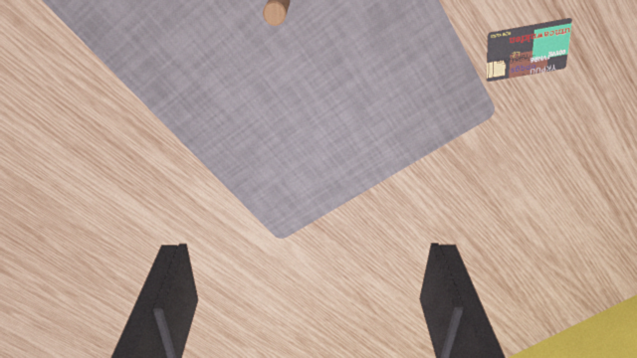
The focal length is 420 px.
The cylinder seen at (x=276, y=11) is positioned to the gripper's left.
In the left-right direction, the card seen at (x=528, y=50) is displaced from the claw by 23.3 cm right.
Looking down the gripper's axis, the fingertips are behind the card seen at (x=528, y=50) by 35.5 cm.
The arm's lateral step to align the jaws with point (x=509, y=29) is 20.8 cm right.
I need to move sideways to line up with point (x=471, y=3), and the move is 16.4 cm right.
